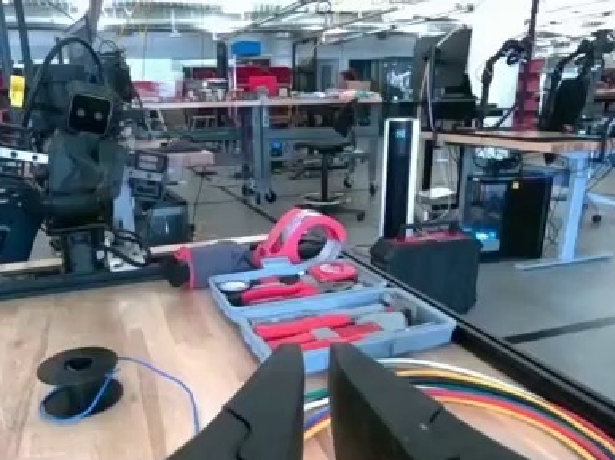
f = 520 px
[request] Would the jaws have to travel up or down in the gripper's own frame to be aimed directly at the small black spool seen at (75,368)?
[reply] Down.
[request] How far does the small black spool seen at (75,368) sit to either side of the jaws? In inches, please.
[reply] Left: 7.0in.
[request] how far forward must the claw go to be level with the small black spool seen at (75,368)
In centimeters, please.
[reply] 30.1cm.
